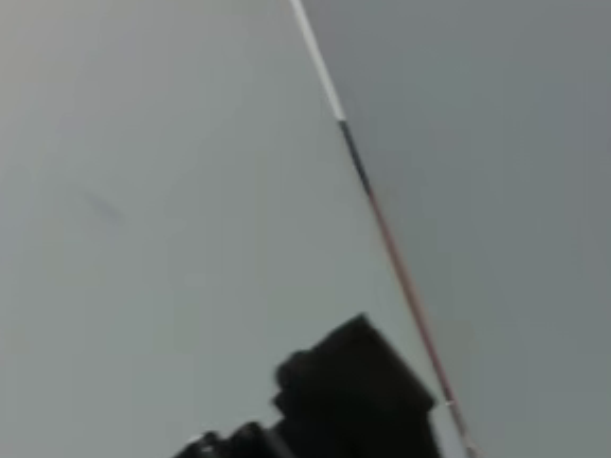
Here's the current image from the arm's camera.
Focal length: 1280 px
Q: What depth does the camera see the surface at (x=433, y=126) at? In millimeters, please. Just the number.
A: 702
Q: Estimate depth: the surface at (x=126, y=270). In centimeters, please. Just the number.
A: 77.6
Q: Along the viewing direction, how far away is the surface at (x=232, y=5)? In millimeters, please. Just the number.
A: 815
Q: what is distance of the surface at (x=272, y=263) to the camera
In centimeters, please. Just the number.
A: 80.2
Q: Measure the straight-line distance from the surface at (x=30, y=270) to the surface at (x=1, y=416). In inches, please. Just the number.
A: 3.4
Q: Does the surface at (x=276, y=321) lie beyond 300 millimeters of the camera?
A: Yes.
